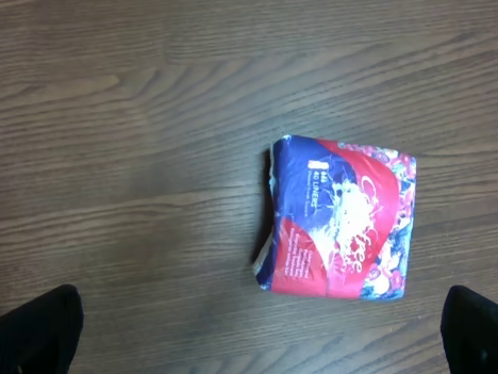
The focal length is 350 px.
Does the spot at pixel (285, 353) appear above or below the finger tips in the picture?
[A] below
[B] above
A
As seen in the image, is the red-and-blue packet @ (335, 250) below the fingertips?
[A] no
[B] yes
A
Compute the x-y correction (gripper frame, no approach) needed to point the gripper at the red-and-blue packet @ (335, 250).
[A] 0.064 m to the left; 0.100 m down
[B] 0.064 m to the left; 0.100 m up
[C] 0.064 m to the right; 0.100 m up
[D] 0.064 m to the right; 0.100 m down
D
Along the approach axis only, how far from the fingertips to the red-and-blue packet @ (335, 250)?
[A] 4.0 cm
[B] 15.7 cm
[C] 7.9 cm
B
